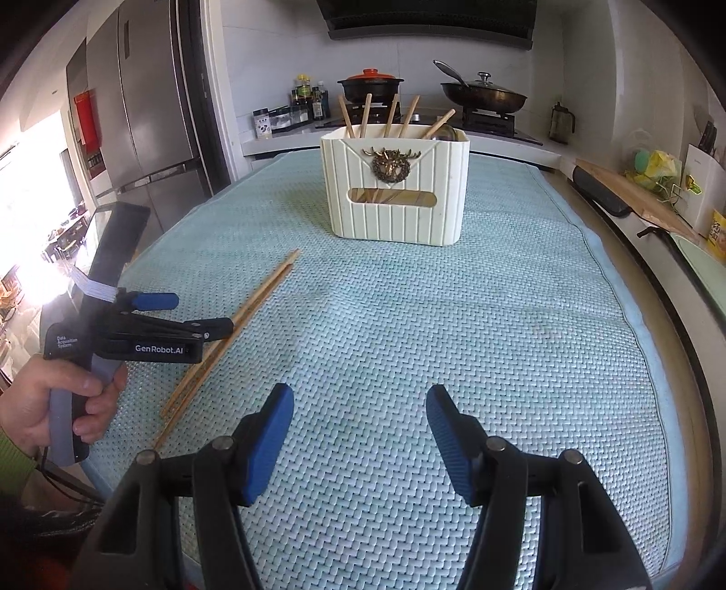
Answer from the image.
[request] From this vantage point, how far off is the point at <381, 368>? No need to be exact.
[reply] 202 millimetres
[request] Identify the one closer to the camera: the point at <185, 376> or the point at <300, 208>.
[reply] The point at <185, 376>
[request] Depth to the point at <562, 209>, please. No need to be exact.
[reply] 396 millimetres
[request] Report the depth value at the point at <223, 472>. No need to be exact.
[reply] 60 millimetres
